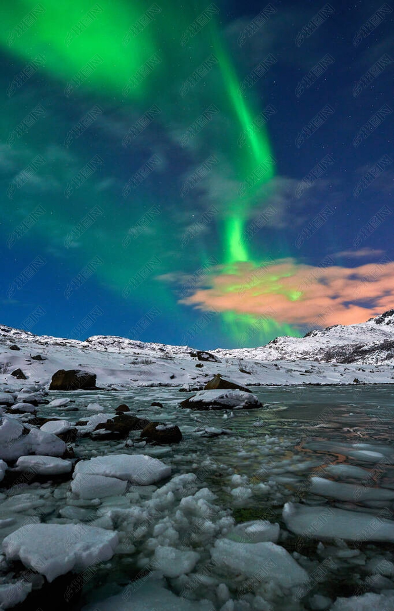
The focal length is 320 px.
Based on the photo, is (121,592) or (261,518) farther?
(261,518)

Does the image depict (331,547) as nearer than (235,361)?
Yes

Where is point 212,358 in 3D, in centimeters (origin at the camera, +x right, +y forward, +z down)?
(223, 4503, 734)

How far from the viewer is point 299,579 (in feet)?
6.98

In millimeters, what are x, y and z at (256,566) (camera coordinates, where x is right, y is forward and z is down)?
(416, 2258, 1832)

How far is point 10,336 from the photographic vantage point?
6078cm

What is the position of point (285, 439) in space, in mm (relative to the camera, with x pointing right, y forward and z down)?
(1731, 6289, 2617)

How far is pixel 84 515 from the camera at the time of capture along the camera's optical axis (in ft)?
9.93

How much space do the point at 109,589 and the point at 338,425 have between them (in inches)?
293

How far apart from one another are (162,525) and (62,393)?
16221mm

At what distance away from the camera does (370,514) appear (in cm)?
305

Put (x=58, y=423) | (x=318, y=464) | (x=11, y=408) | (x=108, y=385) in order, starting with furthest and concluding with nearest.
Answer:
(x=108, y=385), (x=11, y=408), (x=58, y=423), (x=318, y=464)

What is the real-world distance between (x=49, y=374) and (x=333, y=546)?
922 inches

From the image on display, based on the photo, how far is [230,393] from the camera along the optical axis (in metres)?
11.9

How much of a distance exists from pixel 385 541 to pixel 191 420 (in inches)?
252

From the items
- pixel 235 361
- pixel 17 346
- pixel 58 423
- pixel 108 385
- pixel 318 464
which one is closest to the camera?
pixel 318 464

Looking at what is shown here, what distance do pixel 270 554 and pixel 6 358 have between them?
86.7 feet

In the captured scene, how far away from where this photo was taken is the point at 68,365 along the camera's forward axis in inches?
1008

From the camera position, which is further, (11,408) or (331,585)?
(11,408)

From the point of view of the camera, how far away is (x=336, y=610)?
1.85 m

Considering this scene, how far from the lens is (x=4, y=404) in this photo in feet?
34.1

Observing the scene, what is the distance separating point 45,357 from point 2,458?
23.6 m

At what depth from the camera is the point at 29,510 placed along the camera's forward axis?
10.2 ft
